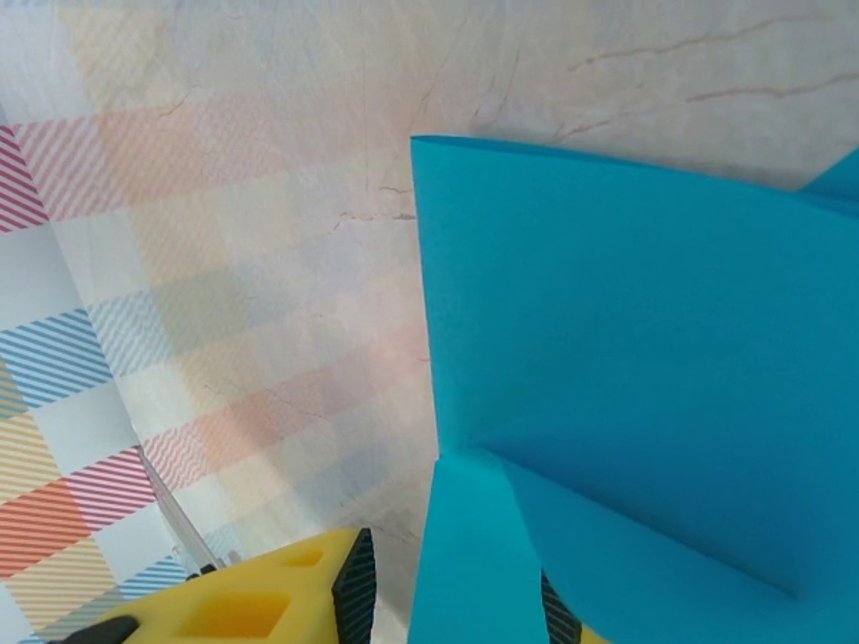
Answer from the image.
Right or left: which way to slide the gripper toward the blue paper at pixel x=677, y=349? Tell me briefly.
From the hand's current position, the blue paper at pixel x=677, y=349 is to the right.
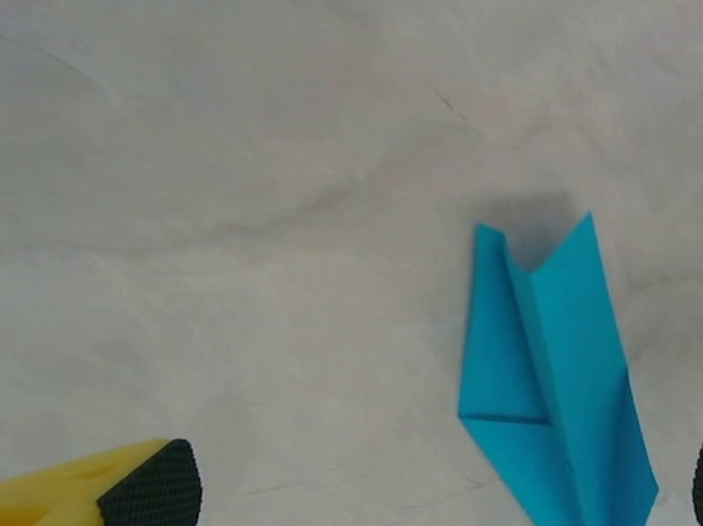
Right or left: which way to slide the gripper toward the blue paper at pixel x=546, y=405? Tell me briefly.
From the hand's current position, the blue paper at pixel x=546, y=405 is to the right.
